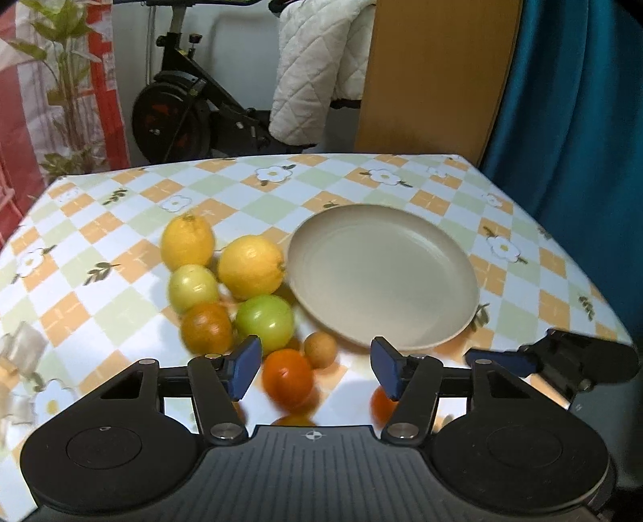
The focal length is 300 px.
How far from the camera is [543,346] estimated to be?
153mm

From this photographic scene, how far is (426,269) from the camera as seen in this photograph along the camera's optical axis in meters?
0.308

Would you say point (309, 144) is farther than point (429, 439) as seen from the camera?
Yes

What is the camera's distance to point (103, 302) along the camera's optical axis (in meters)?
0.248

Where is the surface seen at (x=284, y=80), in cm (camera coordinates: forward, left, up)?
(71.5, 8.6, 53.8)

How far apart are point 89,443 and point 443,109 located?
28.85 inches

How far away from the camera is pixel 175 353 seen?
22.4 cm

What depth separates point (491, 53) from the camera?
1.393 feet

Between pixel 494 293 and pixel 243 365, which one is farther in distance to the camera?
pixel 494 293

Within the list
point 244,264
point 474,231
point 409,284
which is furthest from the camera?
point 474,231

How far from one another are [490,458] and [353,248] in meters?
0.284

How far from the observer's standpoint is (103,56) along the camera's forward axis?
610 millimetres

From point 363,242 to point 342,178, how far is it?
160mm

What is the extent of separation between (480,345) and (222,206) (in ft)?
1.123

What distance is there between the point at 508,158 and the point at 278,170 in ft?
1.706

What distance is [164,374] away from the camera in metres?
0.089

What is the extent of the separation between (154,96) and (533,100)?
1324mm

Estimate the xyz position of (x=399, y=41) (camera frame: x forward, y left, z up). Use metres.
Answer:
(0.476, -0.178, 0.486)

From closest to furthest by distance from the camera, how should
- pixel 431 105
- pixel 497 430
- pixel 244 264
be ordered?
1. pixel 497 430
2. pixel 244 264
3. pixel 431 105

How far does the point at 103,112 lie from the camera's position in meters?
0.734

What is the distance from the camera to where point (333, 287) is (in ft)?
0.927

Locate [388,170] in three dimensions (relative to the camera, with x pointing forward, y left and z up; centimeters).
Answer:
(48.3, -12.5, 17.3)

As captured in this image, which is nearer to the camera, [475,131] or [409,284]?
[409,284]
